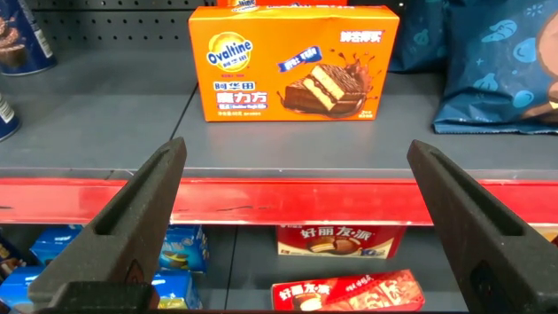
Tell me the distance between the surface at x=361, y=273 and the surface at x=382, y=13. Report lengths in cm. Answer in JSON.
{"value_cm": 49.2}
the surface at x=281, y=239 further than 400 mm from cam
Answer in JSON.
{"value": true}
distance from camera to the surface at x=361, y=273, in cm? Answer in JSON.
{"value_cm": 58.6}
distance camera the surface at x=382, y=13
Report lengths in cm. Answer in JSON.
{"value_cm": 26.1}
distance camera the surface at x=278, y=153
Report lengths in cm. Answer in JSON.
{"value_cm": 26.6}
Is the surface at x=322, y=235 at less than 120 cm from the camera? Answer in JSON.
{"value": true}
